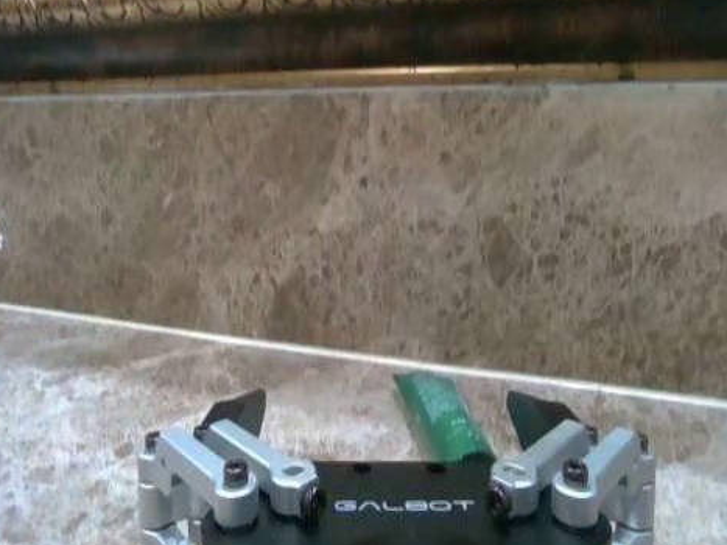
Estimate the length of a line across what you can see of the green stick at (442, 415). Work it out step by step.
True size ≈ 2.9 cm
Edge pixels: (412, 431), (465, 404)
Size in pixels = √((465 - 412)² + (431 - 404)²) = 59 px
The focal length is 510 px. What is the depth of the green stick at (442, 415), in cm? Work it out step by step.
Distance = focal length × true size / size in pixels = 510 × 2.9 / 59 = 25.1 cm
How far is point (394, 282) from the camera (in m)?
0.298
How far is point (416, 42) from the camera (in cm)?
26.3
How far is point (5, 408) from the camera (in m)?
0.293
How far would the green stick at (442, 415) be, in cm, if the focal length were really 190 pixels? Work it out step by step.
Distance = focal length × true size / size in pixels = 190 × 2.9 / 59 = 9.3 cm
